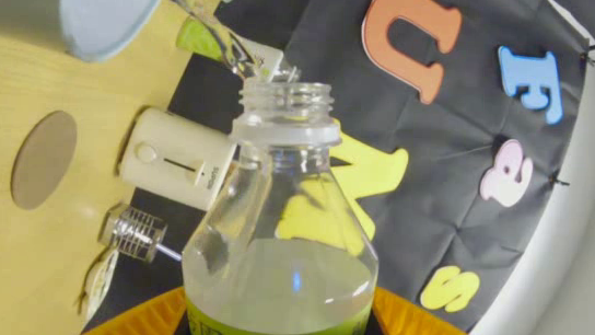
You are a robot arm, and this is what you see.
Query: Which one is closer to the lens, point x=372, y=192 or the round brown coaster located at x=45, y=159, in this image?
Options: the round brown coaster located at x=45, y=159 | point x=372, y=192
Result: the round brown coaster located at x=45, y=159
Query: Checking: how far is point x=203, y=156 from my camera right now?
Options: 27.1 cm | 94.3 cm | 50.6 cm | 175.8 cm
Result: 50.6 cm
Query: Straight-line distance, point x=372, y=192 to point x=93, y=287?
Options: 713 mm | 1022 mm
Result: 713 mm
